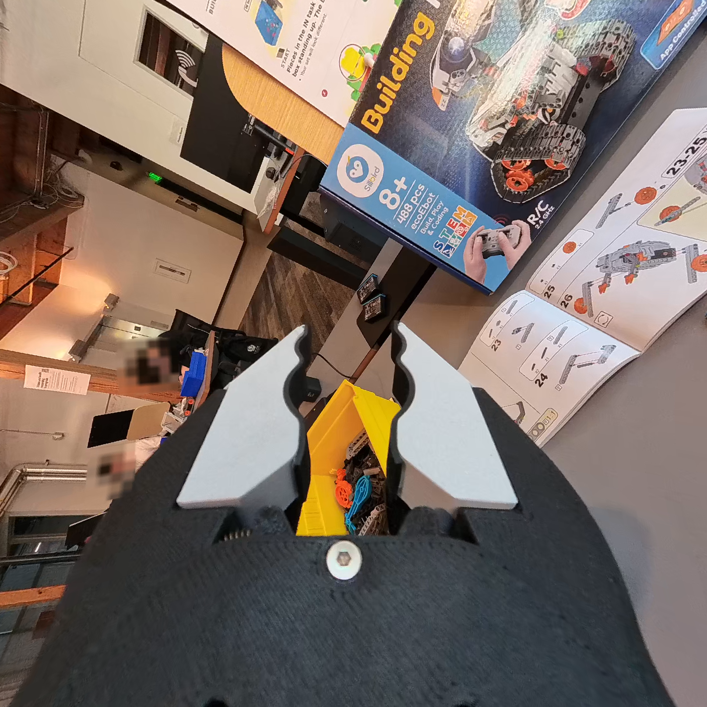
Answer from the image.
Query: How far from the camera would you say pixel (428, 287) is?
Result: 46.1 cm
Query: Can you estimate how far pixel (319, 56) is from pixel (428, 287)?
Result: 29.9 cm
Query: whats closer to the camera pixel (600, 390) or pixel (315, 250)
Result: pixel (600, 390)
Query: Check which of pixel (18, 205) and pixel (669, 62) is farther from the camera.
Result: pixel (18, 205)
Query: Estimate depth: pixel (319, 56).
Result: 31.3 cm
